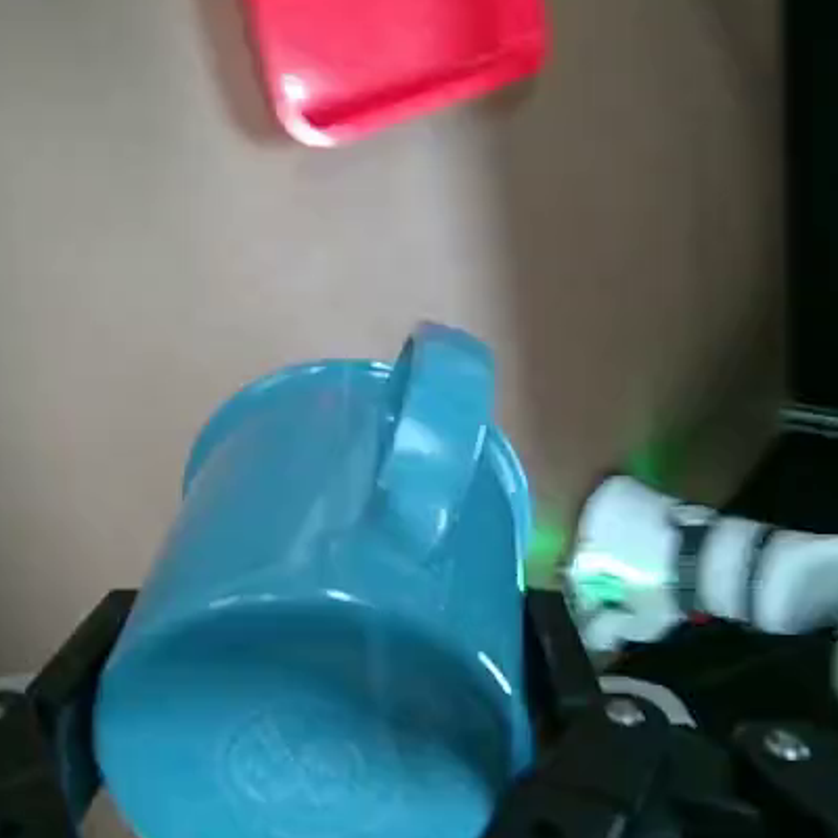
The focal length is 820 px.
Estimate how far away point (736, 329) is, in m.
1.23
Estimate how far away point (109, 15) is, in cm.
48.4
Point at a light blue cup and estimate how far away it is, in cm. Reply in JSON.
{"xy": [315, 675], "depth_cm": 10.9}
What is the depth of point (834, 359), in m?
1.41
